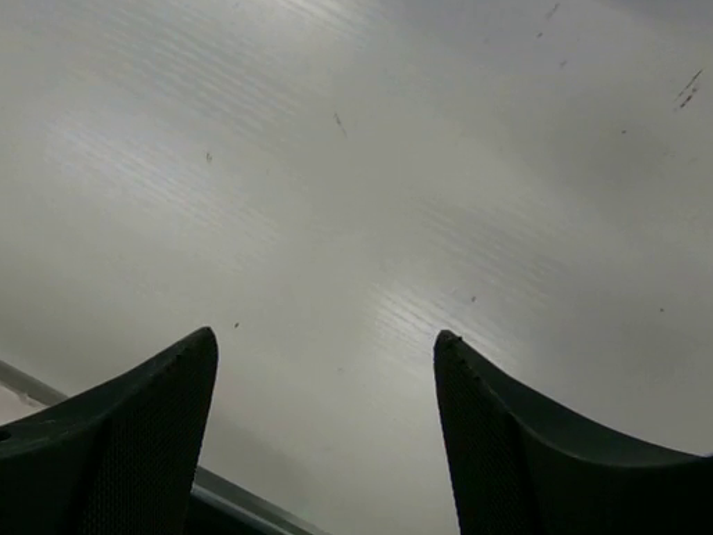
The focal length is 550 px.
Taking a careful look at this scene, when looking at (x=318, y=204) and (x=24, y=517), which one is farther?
(x=318, y=204)

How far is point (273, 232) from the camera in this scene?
29.4 centimetres

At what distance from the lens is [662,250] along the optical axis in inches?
10.71

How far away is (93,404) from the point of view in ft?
0.30

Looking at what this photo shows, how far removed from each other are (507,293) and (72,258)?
0.25 metres

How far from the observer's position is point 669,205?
264mm

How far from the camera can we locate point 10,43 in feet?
0.90

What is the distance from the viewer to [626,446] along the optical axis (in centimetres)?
7.3

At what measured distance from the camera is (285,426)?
0.34 meters

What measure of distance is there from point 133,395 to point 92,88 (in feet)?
0.78

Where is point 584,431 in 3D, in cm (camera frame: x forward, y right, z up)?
(8.1, 3.4, -2.4)

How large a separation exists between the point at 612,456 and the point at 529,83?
221 millimetres

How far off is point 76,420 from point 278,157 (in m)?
0.21

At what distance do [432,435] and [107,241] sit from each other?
0.22 meters

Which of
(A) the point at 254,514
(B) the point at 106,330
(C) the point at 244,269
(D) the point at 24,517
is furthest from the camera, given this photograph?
(A) the point at 254,514

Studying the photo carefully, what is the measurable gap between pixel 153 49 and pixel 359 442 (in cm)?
25.1

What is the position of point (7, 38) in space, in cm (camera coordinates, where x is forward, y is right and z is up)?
(27.5, -18.0, 11.9)

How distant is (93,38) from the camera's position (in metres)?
0.27

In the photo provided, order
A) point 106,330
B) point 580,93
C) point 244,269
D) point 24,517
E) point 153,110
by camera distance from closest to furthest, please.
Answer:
point 24,517, point 580,93, point 153,110, point 244,269, point 106,330

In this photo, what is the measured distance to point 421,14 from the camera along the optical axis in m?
0.25

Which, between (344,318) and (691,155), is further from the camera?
(344,318)

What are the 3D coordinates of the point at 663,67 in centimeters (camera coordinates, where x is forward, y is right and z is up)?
(24.4, 13.7, 8.9)

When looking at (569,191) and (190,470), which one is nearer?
(190,470)
